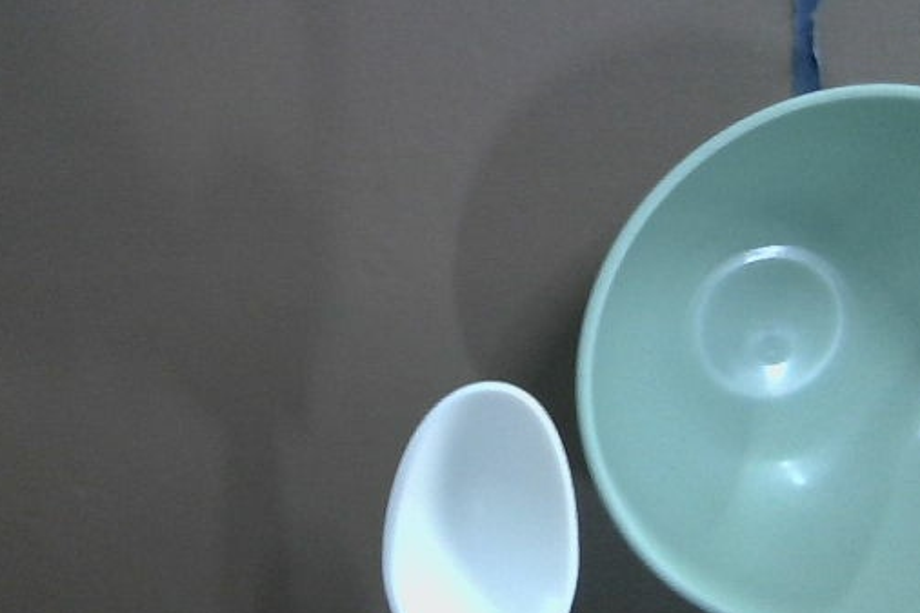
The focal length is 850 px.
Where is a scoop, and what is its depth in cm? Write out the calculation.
Position in the image: (470, 584)
Opposite edges: (384, 553), (577, 553)
Size in pixels = 577 − 384 = 193 px
Actual size ≈ 3.5 cm
Depth = focal length × actual size / size in pixels = 850 × 3.5 / 193 = 15.4 cm
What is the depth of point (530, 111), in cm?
25.0
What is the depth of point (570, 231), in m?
0.254
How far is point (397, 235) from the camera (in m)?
0.254
